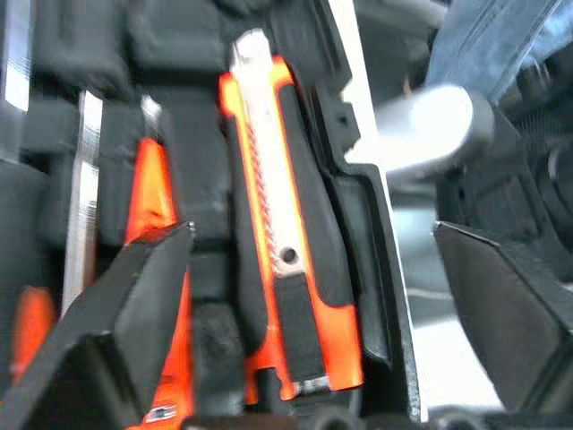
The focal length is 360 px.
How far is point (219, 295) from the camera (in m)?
0.117
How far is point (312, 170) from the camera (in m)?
0.129
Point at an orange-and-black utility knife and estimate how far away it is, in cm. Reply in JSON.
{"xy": [301, 336], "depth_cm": 10.8}
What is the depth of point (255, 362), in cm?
10.6
